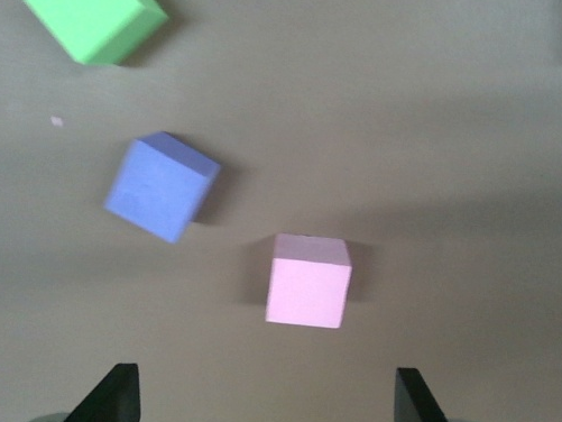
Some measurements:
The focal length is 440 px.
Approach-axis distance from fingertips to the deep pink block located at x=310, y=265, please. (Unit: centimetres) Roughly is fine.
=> ~18 centimetres.
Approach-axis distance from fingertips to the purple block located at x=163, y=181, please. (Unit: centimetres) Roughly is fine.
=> ~17 centimetres.
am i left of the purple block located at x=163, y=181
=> No.
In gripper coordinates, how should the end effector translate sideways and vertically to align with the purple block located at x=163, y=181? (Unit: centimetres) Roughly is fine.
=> Left: 9 centimetres / up: 8 centimetres.
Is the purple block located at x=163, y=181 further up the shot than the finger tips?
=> Yes.
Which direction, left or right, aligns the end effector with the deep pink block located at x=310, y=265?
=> Right.
